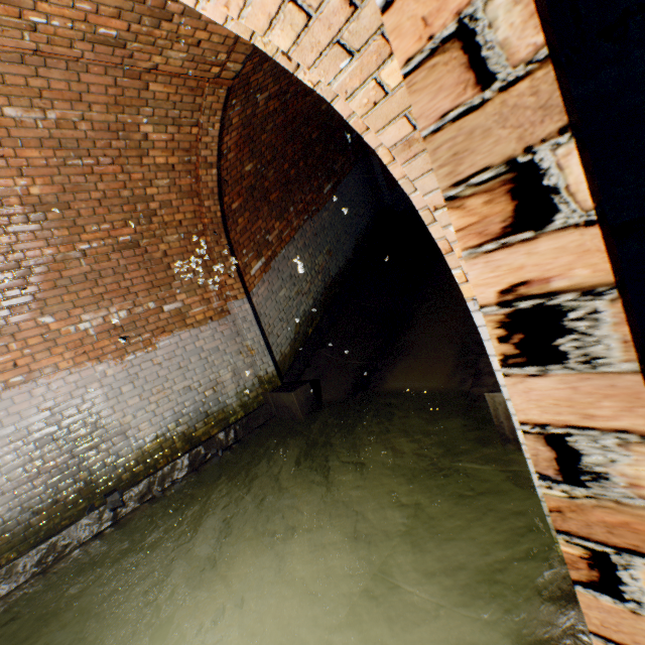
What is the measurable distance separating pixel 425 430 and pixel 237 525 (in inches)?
90.9

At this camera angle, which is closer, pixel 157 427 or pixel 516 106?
pixel 516 106

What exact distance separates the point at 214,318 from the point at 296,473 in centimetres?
260

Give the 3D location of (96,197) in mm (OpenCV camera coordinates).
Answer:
(-2683, -1488, 3824)

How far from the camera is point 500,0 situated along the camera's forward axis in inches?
16.1

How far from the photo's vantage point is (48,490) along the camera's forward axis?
3588 millimetres

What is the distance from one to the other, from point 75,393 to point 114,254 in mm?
1778

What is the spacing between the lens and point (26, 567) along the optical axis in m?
3.31

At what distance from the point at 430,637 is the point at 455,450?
1.67m

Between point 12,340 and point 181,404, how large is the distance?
2007mm

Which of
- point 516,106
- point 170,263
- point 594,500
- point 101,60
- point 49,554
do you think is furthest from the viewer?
point 170,263

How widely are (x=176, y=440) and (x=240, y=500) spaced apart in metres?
1.31

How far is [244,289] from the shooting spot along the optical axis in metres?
5.48

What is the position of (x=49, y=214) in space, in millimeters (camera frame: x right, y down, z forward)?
(-3035, -1206, 3590)

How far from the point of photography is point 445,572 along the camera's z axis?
81.7 inches

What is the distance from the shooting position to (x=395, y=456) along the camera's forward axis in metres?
3.74

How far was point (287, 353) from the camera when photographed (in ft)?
19.2

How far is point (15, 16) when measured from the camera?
2303 mm

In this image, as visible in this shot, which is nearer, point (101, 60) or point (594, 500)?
point (594, 500)

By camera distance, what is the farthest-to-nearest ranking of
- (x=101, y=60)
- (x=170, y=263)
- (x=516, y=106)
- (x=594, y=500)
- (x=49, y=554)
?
(x=170, y=263), (x=49, y=554), (x=101, y=60), (x=594, y=500), (x=516, y=106)

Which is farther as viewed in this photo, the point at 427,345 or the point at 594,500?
the point at 427,345

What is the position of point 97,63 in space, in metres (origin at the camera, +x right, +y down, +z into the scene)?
(-2.09, -2.39, 2.99)

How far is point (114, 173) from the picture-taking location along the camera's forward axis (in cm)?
383
